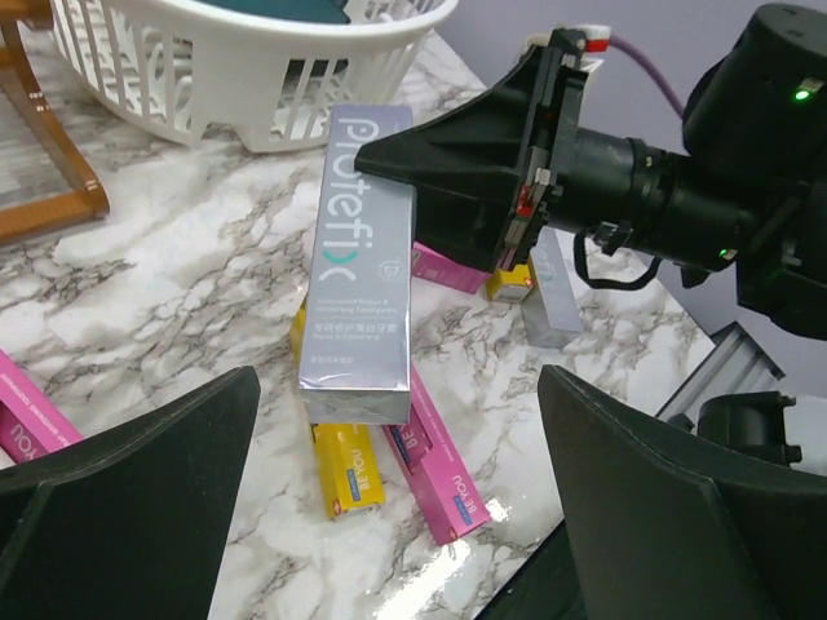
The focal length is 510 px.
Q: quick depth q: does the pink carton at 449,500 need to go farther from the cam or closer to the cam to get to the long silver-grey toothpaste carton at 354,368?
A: closer
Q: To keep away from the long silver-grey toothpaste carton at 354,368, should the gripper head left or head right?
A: right
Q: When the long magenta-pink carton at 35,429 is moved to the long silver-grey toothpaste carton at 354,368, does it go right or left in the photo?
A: right
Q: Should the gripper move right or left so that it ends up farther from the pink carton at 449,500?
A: left
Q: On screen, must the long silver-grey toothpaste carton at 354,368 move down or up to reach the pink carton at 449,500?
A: down
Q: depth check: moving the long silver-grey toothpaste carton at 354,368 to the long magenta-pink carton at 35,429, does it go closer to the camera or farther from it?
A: farther
